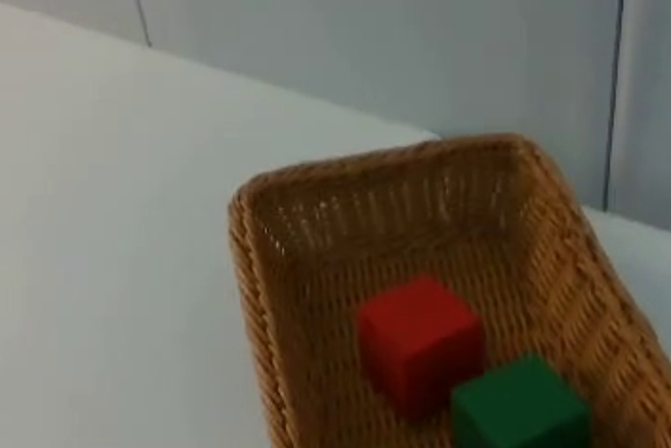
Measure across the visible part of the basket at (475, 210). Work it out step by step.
Physical size ≈ 19.3 cm
Edges: (263, 401), (635, 308)
Apparent size = √((635 − 263)² + (401 − 308)²) = 383 px
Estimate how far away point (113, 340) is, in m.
0.693
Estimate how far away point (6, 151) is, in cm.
84.2
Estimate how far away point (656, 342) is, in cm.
57.8
